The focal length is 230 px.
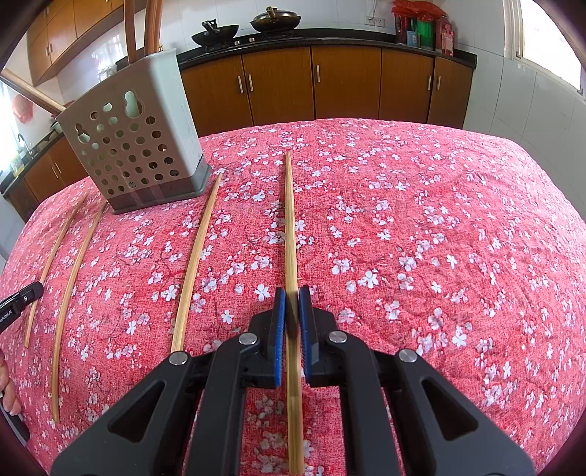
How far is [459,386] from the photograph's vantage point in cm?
7.7

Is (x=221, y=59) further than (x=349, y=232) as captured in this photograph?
Yes

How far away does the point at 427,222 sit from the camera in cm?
15.9

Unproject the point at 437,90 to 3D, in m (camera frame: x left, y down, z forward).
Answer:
(-0.958, -0.976, 1.030)

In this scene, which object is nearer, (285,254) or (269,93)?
(285,254)

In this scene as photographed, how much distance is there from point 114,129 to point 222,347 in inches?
7.72

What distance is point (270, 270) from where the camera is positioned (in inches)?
5.64

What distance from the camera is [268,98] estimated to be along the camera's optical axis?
113.1 centimetres

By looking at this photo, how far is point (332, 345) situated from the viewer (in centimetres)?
7.4

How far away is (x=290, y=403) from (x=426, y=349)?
77 mm

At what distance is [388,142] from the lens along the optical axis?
0.25 meters

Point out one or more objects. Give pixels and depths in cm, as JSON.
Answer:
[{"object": "loose chopstick", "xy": [196, 260], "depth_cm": 15.0}, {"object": "utensil holder", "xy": [136, 139], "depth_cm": 14.8}]

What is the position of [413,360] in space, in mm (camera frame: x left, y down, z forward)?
(-41, 42, 61)

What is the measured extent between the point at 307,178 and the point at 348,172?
0.04m

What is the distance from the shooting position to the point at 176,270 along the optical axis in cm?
14.8

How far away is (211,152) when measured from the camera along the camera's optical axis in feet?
0.86

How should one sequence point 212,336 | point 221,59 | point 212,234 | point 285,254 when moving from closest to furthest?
1. point 212,336
2. point 285,254
3. point 212,234
4. point 221,59

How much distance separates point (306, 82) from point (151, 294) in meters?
1.32
